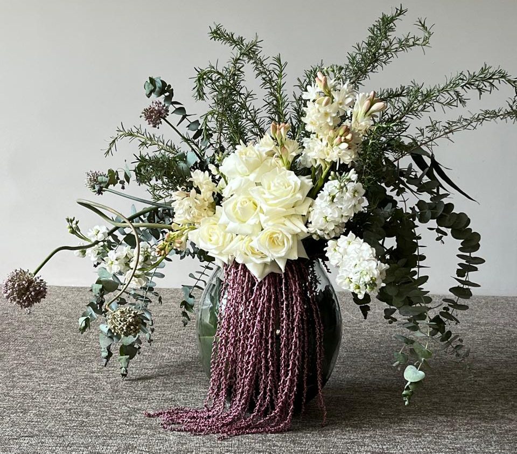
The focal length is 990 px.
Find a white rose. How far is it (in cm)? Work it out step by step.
Location: (283, 193)
Edge pixels: (249, 190), (311, 199)
Size in pixels = sqrt((311 - 249)**2 + (199 - 190)**2) = 63 px
Actual size ~ 9.1 cm
Depth = focal length * actual size / size in pixels = 990 * 9.1 / 63 = 143.0 cm
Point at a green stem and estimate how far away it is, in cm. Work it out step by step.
Location: (92, 242)
Edge pixels: (33, 271), (155, 208)
Size in pixels = sqrt((155 - 33)**2 + (271 - 208)**2) = 137 px
Actual size ~ 22.3 cm
Depth = focal length * actual size / size in pixels = 990 * 22.3 / 137 = 161.1 cm
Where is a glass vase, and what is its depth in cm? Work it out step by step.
Location: (325, 313)
Edge pixels: (197, 314), (340, 331)
Size in pixels = sqrt((340 - 197)**2 + (331 - 314)**2) = 144 px
Actual size ~ 22.7 cm
Depth = focal length * actual size / size in pixels = 990 * 22.7 / 144 = 156.1 cm
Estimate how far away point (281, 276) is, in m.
1.485
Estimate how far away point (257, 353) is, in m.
1.490
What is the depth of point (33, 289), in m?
1.504
